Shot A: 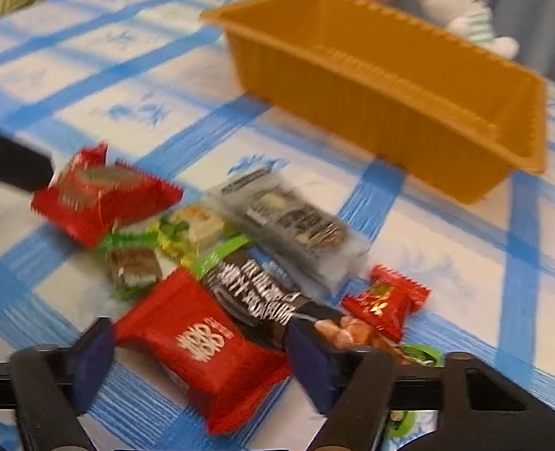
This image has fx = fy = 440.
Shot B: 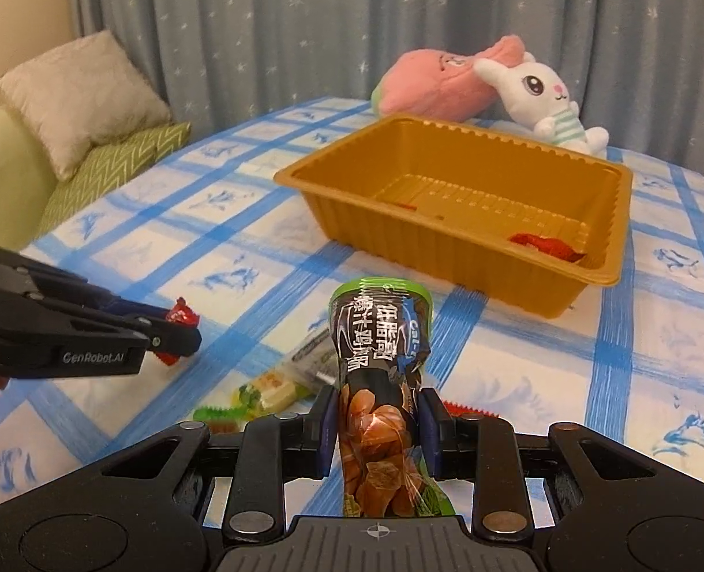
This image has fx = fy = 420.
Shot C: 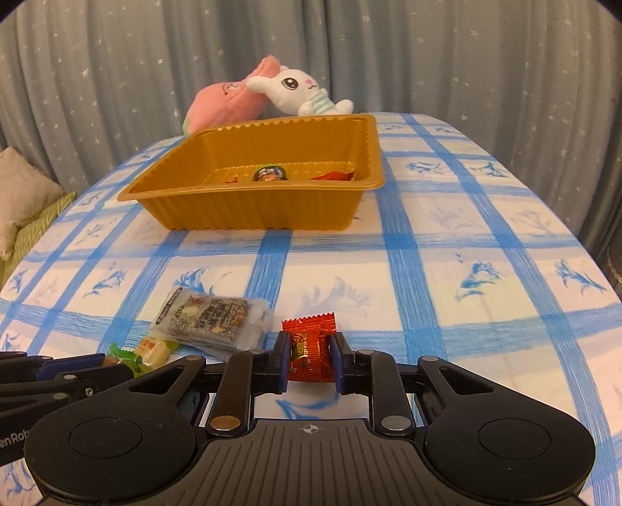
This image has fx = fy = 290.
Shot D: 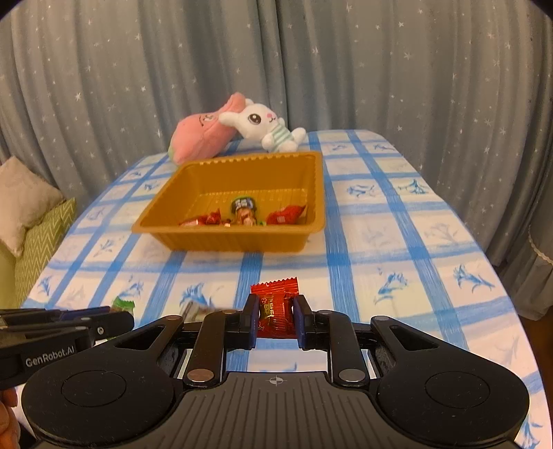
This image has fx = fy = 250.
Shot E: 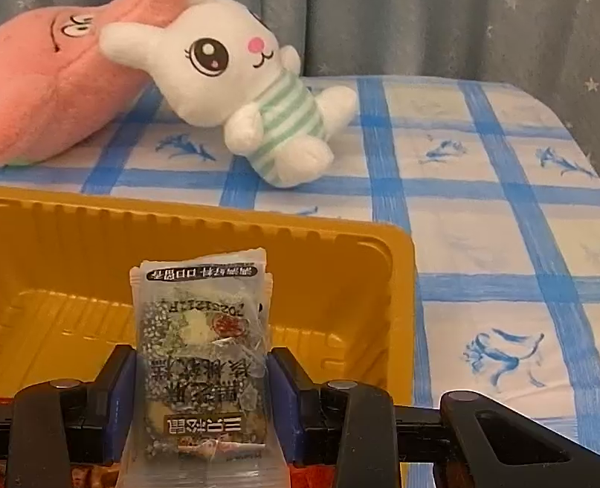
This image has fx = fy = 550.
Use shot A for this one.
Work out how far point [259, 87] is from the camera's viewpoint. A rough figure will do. 35 cm
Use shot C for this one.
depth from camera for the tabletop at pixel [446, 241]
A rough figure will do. 25 cm
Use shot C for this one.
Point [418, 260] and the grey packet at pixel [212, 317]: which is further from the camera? Point [418, 260]
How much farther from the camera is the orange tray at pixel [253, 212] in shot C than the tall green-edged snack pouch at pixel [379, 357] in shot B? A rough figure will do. 12 cm
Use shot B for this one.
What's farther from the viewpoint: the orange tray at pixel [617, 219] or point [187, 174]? Point [187, 174]
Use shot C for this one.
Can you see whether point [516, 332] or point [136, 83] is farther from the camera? Point [136, 83]
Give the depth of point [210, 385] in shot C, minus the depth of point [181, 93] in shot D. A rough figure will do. -63 cm
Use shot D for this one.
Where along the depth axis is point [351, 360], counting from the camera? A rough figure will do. 6 cm
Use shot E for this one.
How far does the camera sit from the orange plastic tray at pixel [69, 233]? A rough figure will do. 31 cm
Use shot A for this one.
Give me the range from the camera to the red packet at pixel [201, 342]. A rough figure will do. 16 cm
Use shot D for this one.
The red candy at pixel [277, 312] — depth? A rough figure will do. 13 cm
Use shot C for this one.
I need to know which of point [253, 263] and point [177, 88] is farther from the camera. Point [177, 88]
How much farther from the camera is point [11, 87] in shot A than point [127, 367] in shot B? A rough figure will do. 15 cm
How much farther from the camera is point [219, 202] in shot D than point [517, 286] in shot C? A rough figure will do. 27 cm
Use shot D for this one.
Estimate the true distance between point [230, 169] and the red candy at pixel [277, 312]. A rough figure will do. 38 cm
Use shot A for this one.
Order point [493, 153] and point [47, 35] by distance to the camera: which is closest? Point [493, 153]
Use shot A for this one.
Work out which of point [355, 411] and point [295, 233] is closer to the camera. Point [355, 411]
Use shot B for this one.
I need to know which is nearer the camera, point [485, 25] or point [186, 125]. Point [485, 25]
